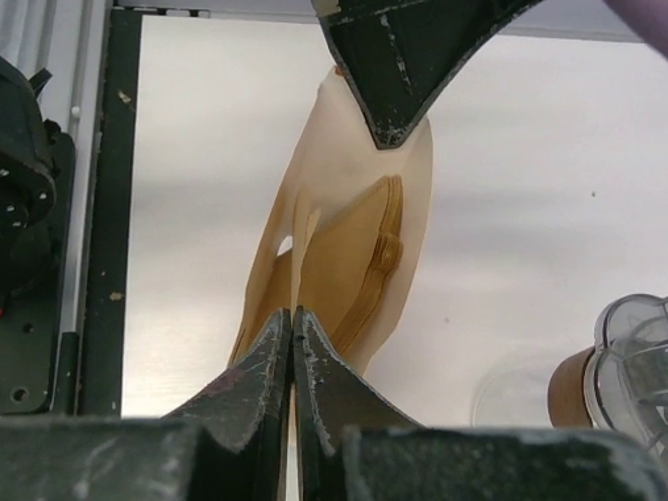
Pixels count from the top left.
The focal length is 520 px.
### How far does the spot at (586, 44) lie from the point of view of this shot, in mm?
547 millimetres

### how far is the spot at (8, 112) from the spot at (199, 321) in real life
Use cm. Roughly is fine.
17 centimetres

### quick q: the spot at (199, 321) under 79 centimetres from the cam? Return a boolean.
true

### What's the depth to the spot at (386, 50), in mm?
206 millimetres

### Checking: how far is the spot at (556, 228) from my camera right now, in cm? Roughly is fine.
43 centimetres

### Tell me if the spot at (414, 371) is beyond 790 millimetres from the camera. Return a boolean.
false

